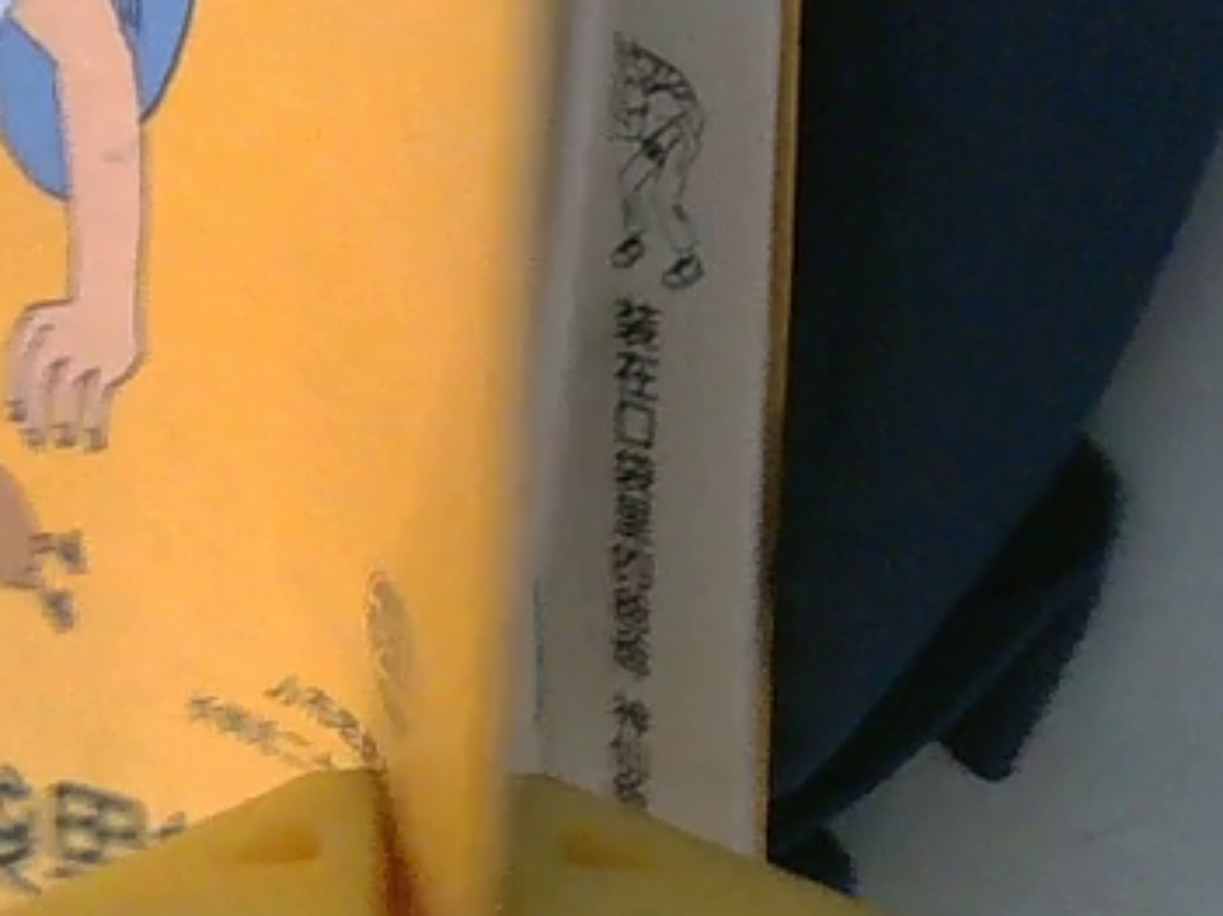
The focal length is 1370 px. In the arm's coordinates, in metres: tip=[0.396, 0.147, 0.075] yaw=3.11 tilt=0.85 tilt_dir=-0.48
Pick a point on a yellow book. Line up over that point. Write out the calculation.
Yellow book: at (123, 214)
Going straight down, the gripper lands at: (805, 673)
Error right in the image ≈ -0.023 m
Error up in the image ≈ 0.043 m
Image right, in the arm's axes = (cos(yaw), sin(yaw)) = (cos(3.11), sin(3.11)) = (-1.000, 0.032)
Image up, in the arm's axes = (-sin(yaw), cos(yaw)) = (-0.032, -1.000)
Move = error right × image right + error up × image up = -0.023 × (-1.000, 0.032) + 0.043 × (-0.032, -1.000) = (0.022, -0.044) m
Target = tip + move = (0.396, 0.147) + (0.022, -0.044) = (0.418, 0.103) m
Length of the move = √(0.022² + (-0.044)²) = 0.049 m
Lined up to begin with (within 0.02 m)? 0.049 ≥ 0.02, so no
